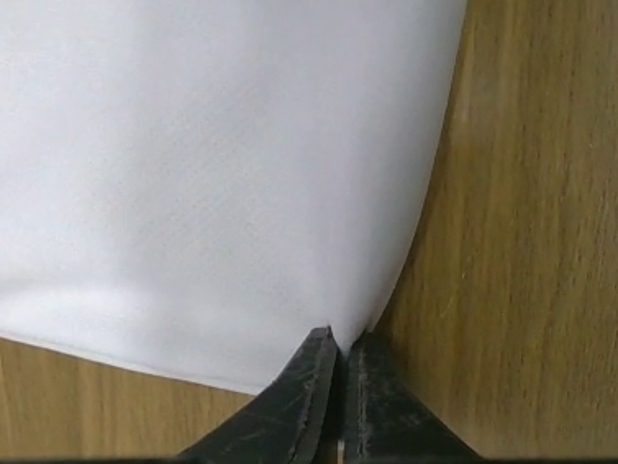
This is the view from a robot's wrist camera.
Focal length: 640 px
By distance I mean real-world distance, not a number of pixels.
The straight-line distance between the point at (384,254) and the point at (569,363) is five centimetres.
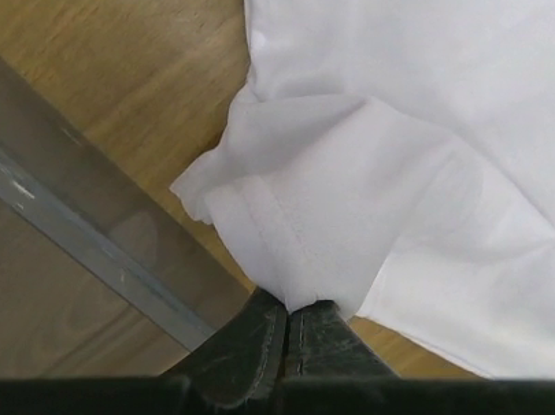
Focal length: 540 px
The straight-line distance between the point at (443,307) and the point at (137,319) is fifteen centimetres.
